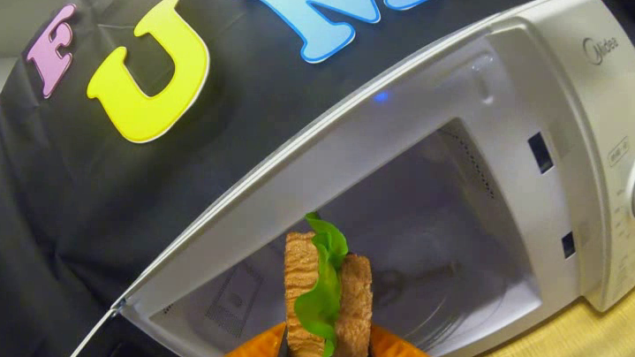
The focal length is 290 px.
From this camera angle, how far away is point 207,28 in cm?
45.7

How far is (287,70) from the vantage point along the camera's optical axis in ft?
1.53

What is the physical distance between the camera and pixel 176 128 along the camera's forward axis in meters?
0.50

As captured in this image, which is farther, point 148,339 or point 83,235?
point 83,235

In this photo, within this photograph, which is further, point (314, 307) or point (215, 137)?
point (215, 137)

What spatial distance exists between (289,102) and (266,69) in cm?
8.4

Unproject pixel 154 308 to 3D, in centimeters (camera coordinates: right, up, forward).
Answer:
(-11.6, -10.1, 15.7)

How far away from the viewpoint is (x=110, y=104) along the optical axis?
0.50 m

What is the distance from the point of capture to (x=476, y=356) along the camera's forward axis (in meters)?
0.17

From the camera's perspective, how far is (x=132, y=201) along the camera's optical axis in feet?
1.75

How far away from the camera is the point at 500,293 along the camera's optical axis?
0.18m

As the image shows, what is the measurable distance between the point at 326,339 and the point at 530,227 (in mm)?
133

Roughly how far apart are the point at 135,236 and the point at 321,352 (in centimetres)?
62.2

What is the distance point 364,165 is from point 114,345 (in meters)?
0.21

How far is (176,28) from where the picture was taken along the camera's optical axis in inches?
17.97

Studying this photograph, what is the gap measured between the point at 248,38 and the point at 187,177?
321 millimetres

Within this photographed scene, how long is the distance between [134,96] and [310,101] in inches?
14.76

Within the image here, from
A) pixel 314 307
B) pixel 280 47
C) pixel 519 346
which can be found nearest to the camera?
pixel 314 307

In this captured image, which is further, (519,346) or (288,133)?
(288,133)

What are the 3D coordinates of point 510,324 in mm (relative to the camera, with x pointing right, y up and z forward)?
(152, -125, 156)

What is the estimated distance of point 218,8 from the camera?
0.45 metres

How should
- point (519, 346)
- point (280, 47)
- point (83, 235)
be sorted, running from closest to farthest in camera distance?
point (519, 346) → point (280, 47) → point (83, 235)

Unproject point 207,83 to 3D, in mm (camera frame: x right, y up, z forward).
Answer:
(-205, 206, 478)
